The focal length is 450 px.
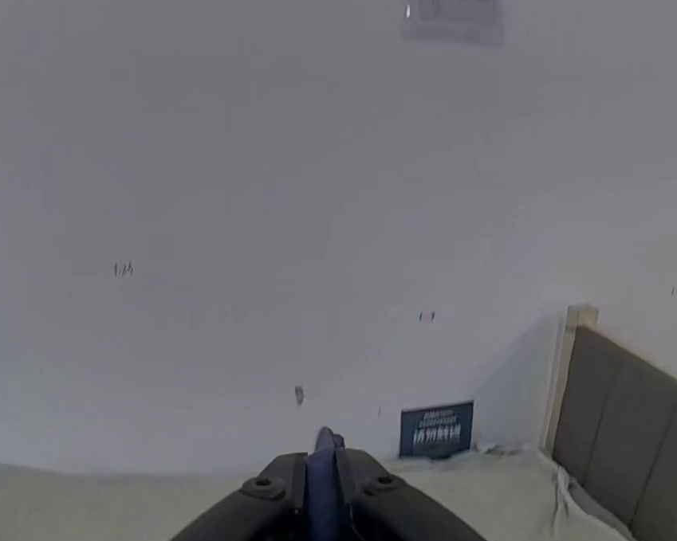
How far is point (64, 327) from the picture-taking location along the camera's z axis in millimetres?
835

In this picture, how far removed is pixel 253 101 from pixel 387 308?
488mm

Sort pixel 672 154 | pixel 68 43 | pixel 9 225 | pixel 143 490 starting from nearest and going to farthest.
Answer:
pixel 68 43
pixel 9 225
pixel 143 490
pixel 672 154

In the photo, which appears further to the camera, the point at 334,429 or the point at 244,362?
the point at 334,429

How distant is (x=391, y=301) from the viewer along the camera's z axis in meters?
0.922

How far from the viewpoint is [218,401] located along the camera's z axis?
91.2cm

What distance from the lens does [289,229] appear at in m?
0.862

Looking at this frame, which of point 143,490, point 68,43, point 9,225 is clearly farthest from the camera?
point 143,490

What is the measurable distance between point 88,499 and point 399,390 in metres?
0.722

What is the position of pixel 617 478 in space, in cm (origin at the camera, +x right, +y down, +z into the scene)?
(52.2, 38.9, 68.8)

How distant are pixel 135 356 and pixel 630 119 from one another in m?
1.246

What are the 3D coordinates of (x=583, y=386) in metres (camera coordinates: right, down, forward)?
(0.509, 0.243, 0.839)

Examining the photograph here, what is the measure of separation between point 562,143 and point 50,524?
52.83 inches

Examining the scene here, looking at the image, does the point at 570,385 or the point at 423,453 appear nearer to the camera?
the point at 570,385

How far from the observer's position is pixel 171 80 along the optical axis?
0.770 metres

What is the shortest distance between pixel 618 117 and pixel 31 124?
129.1cm

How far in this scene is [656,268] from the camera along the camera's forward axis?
1008 millimetres

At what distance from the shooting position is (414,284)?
36.24 inches

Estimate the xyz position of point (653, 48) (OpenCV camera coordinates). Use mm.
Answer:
(801, -555, 876)

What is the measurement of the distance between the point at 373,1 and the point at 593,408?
0.920 meters

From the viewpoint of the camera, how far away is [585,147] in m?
0.908

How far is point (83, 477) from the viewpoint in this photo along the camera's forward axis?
86.8cm

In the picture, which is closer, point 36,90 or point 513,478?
point 36,90
